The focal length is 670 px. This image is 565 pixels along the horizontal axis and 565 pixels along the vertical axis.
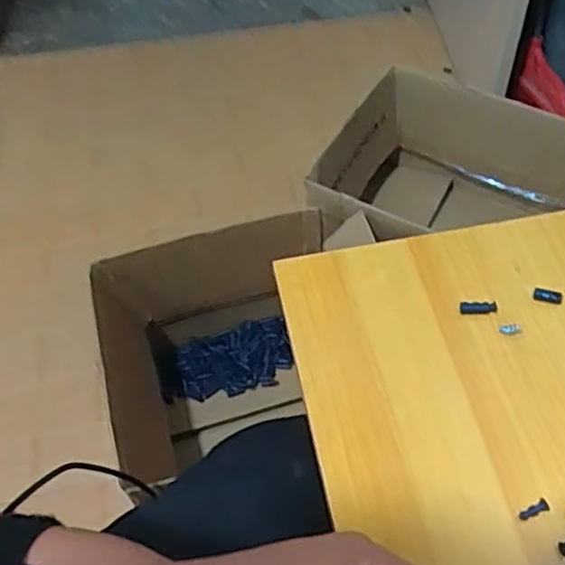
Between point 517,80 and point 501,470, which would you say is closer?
point 501,470

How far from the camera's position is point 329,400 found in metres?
0.40

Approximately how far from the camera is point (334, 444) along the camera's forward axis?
1.247 ft

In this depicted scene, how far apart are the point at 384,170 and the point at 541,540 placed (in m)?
0.81

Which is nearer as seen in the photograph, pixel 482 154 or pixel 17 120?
pixel 482 154

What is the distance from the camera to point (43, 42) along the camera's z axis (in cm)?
155.3

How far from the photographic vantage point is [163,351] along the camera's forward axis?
0.96 m

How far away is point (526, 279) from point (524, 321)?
0.03m

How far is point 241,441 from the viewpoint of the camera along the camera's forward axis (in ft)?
1.69

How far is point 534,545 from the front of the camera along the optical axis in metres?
0.34

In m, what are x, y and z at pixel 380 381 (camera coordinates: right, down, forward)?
(0.059, 0.059, 0.401)

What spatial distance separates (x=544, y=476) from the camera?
36.2 centimetres

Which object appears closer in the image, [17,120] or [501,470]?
[501,470]

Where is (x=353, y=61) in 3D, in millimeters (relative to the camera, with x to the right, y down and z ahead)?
(159, -494, 1486)

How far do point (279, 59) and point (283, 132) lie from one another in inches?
6.12

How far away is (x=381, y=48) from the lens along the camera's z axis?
1.49 m

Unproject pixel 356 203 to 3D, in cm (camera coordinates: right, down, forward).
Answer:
(9.9, -10.4, 87.9)

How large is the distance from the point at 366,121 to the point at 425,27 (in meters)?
0.57

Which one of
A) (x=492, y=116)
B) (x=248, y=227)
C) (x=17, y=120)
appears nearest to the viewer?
(x=248, y=227)

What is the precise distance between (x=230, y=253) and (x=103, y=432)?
30.2cm

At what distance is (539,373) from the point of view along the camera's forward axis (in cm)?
40.1

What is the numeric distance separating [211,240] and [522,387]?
0.48m

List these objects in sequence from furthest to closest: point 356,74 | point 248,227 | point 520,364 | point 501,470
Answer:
point 356,74, point 248,227, point 520,364, point 501,470
